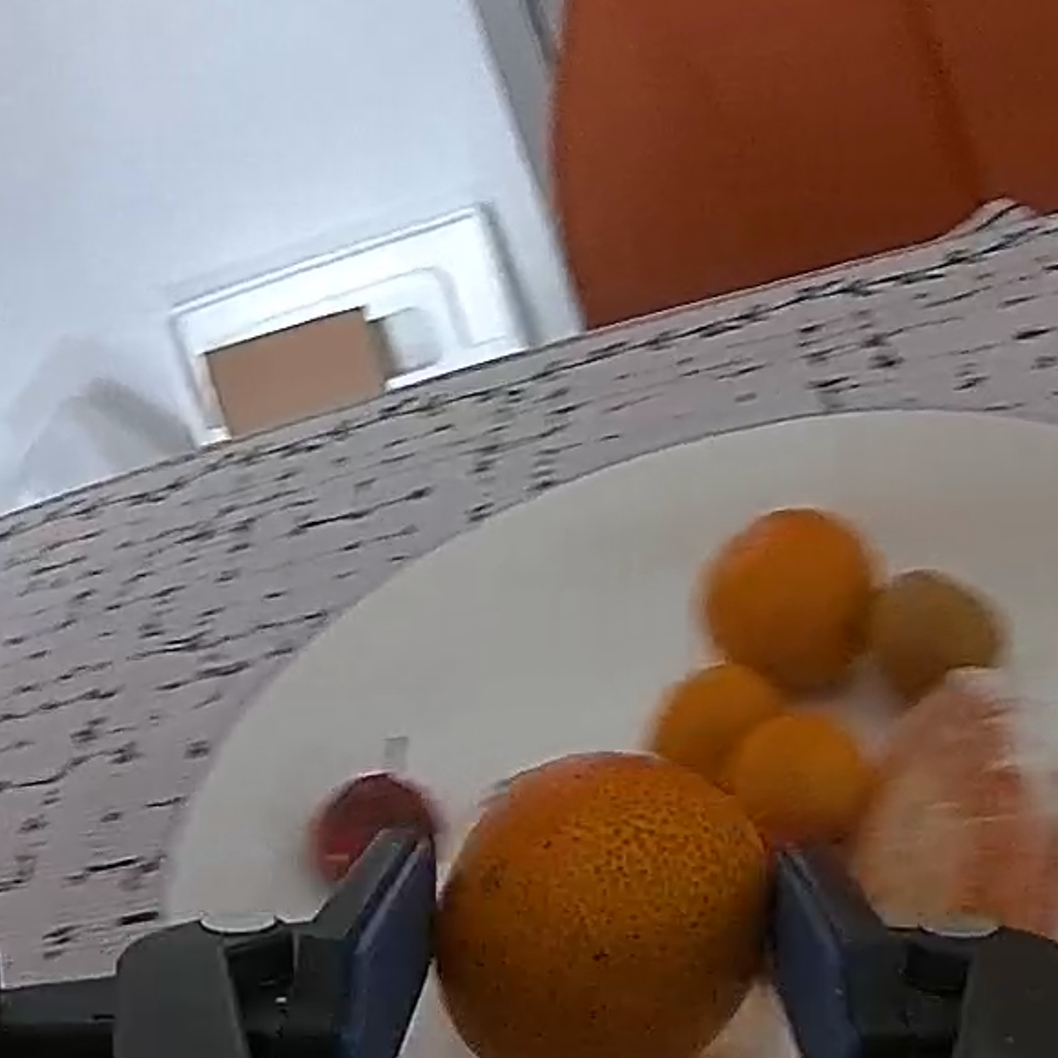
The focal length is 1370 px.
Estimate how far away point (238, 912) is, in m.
0.232
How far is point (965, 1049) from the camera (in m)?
0.080
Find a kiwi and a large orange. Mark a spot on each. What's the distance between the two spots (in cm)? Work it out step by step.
Kiwi: pixel (927, 622), depth ~ 25.5 cm
Large orange: pixel (602, 918), depth ~ 12.1 cm
Difference in the image plane ~ 6.4 cm
Depth difference = 25.5 - 12.1 = 13.4 cm
Total distance = sqrt(difference in the image plane**2 + depth difference**2) = sqrt(6.4**2 + 13.4**2) = 14.8 cm
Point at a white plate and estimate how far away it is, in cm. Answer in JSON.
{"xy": [531, 639], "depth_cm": 30.4}
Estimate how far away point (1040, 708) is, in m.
0.245
